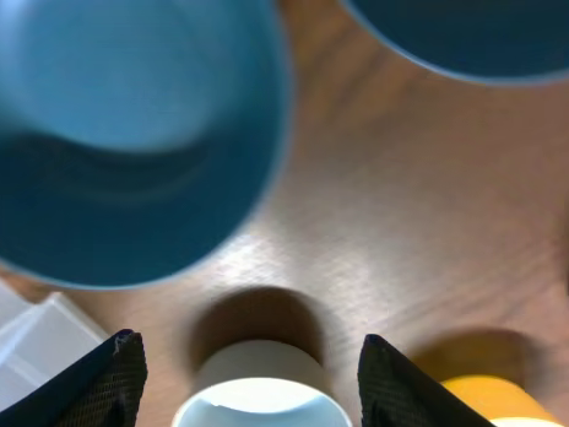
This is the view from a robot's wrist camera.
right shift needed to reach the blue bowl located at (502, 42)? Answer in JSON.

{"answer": true}

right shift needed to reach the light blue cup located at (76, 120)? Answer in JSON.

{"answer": false}

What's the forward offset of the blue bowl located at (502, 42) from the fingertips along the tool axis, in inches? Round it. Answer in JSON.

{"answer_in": 4}

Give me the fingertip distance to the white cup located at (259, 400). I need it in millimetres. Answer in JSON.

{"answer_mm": 247}

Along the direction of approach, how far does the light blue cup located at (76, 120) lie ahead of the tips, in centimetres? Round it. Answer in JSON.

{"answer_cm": 15}

